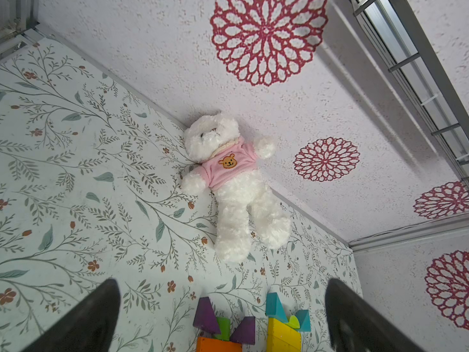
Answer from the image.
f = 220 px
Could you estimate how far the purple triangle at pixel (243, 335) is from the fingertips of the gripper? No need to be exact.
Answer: 37 centimetres
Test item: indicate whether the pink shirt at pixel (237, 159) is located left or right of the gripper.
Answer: Right
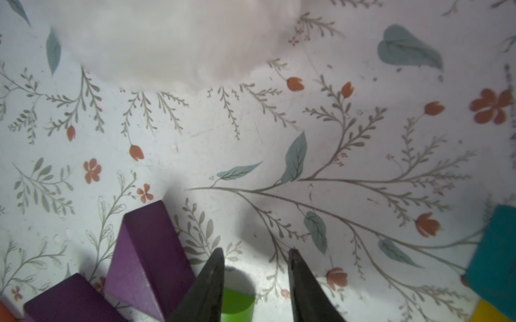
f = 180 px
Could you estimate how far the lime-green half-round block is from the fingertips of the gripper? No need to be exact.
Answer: 3 centimetres
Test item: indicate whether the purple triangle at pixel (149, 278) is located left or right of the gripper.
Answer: Left
